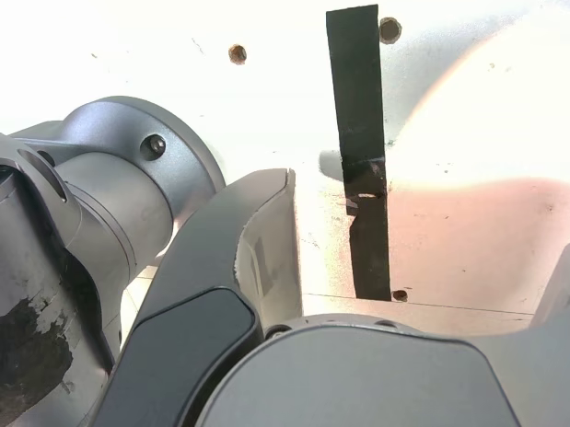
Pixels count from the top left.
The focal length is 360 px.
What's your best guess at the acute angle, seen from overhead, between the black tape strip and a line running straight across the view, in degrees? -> 80°
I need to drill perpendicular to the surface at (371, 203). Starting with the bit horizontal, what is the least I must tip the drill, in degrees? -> 90°
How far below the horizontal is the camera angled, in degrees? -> 53°
